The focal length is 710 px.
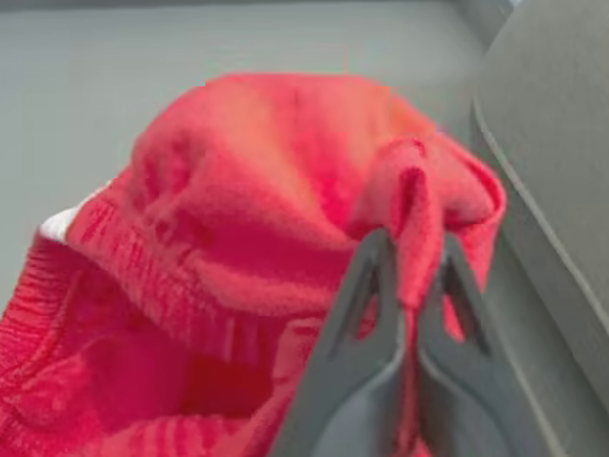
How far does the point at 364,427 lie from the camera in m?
0.073

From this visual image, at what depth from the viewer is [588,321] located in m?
0.457

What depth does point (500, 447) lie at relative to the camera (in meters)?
0.069

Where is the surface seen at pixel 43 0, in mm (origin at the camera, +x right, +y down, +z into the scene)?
(-224, -198, 630)

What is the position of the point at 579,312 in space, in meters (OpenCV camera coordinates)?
(0.190, 0.058, 0.465)

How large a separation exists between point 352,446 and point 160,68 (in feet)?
1.926

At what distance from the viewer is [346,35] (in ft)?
2.342

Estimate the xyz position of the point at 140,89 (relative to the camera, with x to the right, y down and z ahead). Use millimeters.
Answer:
(-135, -116, 602)

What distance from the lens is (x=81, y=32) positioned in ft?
2.037

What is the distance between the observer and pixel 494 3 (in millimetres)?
735

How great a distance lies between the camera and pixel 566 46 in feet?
1.416

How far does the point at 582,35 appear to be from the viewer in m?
0.420

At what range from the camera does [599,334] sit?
0.447 m

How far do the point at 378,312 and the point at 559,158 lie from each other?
1.315 feet
